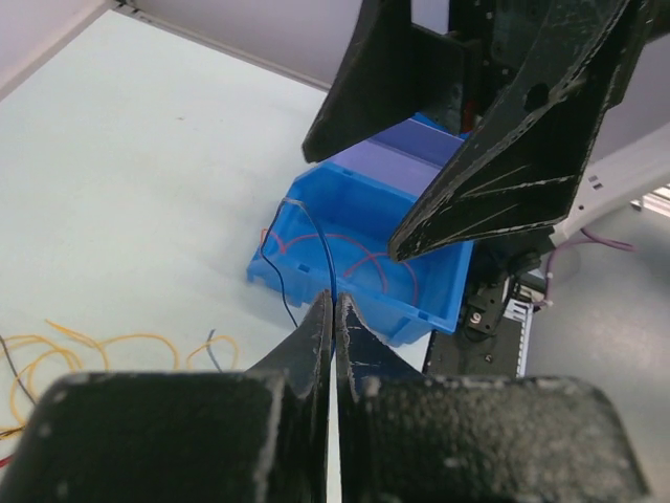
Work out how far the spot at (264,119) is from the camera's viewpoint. 66.4 centimeters
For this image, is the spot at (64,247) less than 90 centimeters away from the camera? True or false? true
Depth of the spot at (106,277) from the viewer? 50.3 centimeters
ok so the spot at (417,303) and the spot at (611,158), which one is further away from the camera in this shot the spot at (417,303)
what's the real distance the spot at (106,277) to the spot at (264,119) 33.9 centimeters
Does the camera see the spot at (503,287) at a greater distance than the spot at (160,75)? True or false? false
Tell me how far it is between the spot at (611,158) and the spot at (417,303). 27.8 centimeters
